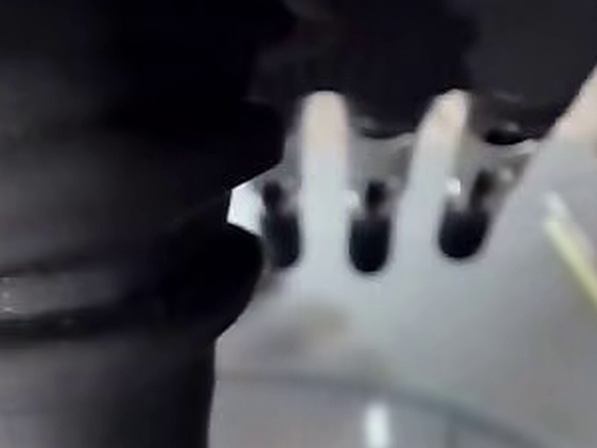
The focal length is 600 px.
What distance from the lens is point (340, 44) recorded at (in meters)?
0.081

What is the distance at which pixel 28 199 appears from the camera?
52 millimetres

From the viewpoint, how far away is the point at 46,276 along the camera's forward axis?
2.18 inches

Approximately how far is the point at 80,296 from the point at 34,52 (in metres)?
0.020

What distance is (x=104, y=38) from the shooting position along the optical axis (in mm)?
52

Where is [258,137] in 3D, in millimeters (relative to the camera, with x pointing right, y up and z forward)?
(-4, 8, 65)

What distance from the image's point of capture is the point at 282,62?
75mm

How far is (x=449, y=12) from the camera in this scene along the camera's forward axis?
7.7 cm

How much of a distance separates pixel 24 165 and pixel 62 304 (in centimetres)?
1.3

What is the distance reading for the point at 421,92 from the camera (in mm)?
95

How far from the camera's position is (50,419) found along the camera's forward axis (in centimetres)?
5.7

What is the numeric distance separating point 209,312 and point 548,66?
2.40 inches

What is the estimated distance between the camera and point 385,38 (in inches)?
3.19

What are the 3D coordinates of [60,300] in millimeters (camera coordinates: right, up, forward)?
(-21, -7, 56)

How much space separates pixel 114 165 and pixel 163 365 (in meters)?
0.019

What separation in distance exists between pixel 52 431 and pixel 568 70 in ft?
0.268

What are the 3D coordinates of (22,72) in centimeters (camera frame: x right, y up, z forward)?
(-2.0, 1.0, 4.9)
